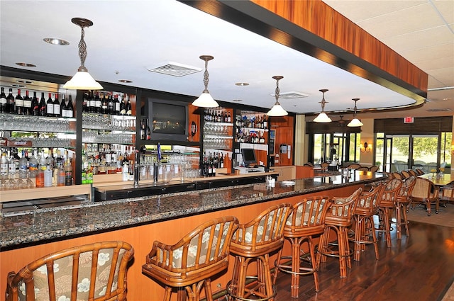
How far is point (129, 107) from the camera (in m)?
5.379
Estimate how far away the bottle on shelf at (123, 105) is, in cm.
534.0
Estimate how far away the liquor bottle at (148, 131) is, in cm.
558.6
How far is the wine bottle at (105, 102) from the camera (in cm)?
515.2
